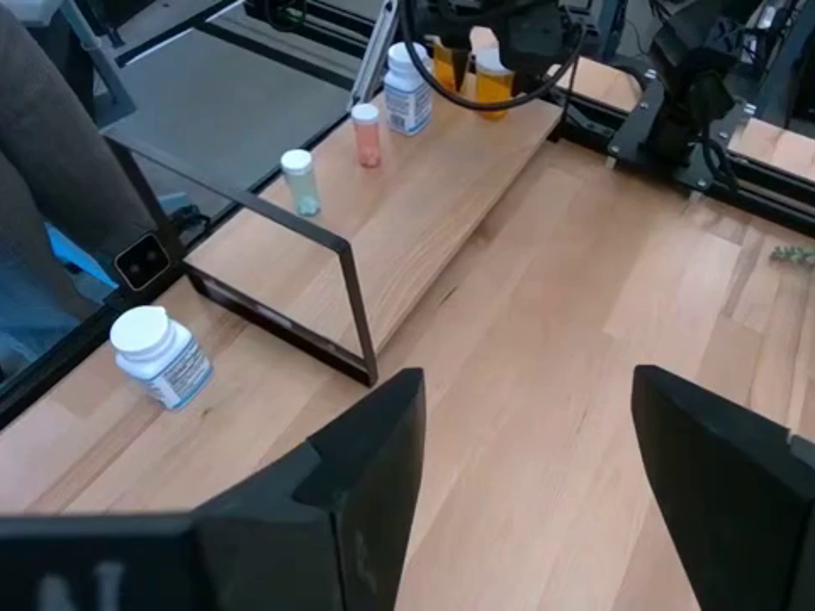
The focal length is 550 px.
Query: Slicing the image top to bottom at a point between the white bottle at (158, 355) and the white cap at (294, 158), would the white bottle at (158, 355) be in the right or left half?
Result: left
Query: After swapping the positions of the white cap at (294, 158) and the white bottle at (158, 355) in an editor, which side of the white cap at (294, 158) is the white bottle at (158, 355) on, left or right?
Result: right
